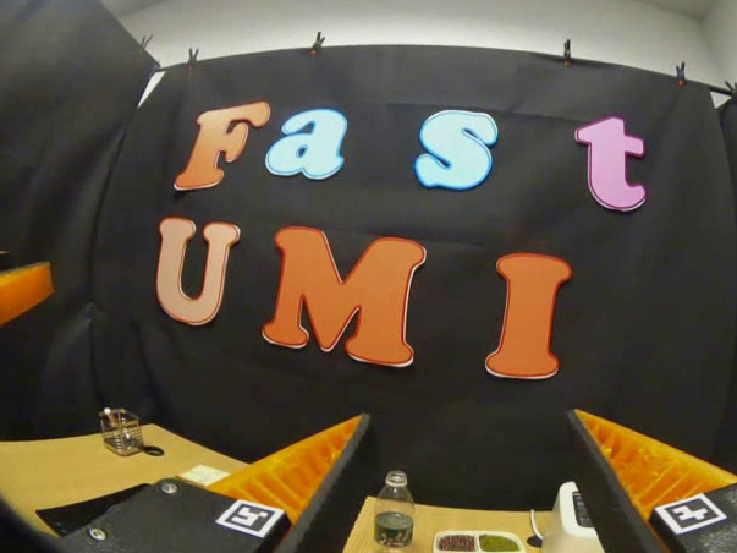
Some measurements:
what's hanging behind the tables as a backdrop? a black cloth or sheet
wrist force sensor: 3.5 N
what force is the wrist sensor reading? The wrist force sensor reads 3.5 N.
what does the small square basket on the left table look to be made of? metal wire, by the look of it
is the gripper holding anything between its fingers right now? no, it's empty
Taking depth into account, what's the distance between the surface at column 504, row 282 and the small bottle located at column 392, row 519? 0.482 metres
